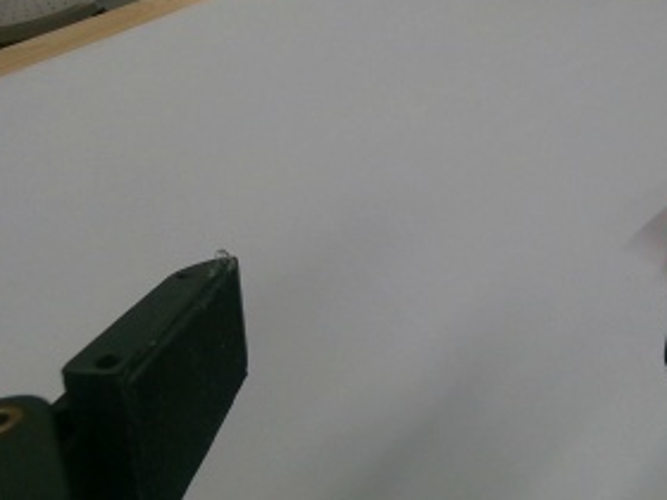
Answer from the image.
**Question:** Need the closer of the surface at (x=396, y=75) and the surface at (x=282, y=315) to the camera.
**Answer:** the surface at (x=282, y=315)

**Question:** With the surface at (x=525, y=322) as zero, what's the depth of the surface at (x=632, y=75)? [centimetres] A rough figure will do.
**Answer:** 8 cm

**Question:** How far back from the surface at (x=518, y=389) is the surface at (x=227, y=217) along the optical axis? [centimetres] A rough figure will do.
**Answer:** 7 cm

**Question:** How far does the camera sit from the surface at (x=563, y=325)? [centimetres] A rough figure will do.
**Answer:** 17 cm

